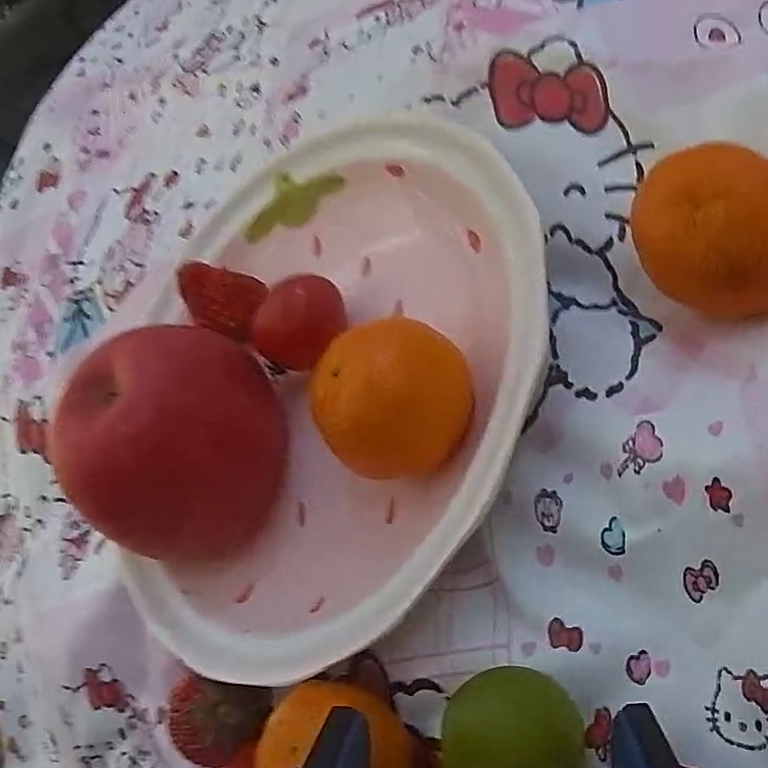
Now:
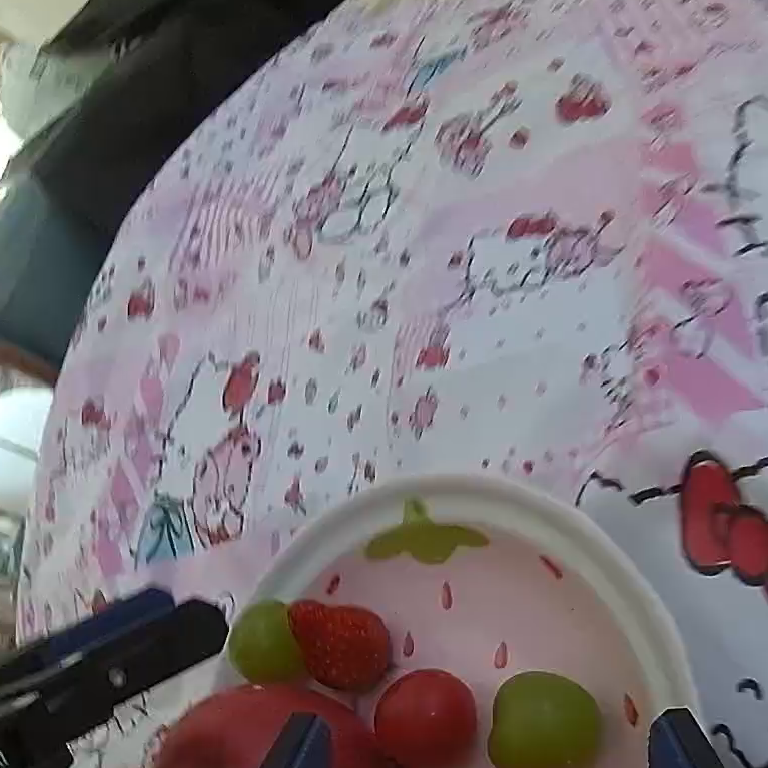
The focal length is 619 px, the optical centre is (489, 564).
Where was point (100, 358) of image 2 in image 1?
[15, 231]
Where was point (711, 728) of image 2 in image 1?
[549, 229]
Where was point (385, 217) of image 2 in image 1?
[258, 43]
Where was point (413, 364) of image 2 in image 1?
[281, 104]
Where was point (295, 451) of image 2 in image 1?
[188, 205]
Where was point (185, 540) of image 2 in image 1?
[95, 317]
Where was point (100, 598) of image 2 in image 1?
[22, 406]
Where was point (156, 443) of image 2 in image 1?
[68, 269]
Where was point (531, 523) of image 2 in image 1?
[375, 144]
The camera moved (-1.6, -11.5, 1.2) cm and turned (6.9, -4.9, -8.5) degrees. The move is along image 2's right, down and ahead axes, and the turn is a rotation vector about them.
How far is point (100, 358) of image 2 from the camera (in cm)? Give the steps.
Same point in image 1: (15, 231)
Lens distortion: too large to triangulate
Depth by eye ≈ 36.6 cm
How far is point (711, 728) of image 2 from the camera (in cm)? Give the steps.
Same point in image 1: (549, 229)
Lens distortion: too large to triangulate
Depth by eye ≈ 15.3 cm
